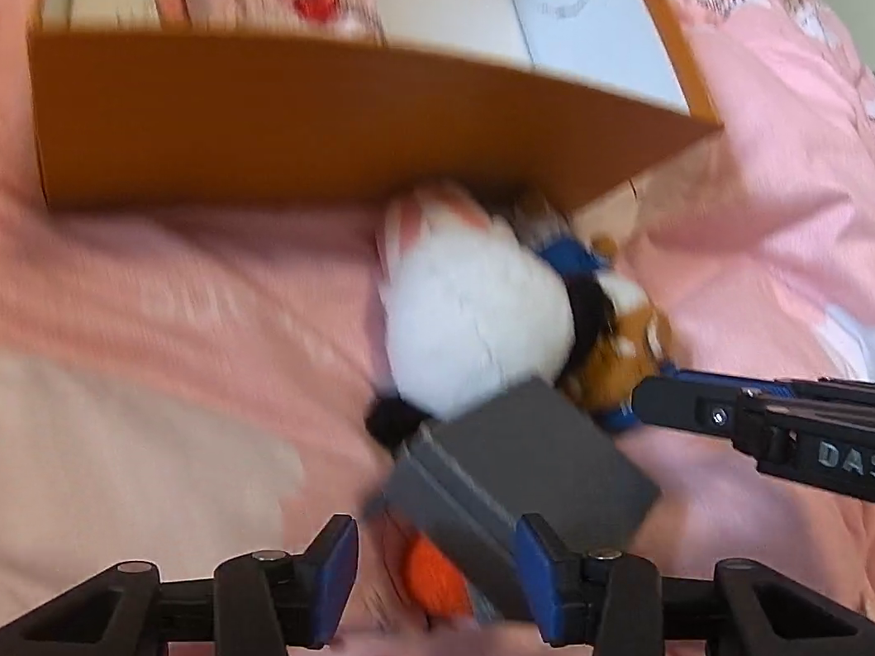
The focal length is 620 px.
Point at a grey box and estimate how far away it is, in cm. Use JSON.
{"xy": [526, 451], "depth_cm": 20.6}
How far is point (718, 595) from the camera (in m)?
0.089
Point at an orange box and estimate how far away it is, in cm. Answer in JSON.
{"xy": [325, 116], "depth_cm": 20.4}
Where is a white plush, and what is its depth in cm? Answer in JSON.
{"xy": [481, 320], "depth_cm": 24.1}
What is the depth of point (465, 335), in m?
0.241
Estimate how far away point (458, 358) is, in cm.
24.2
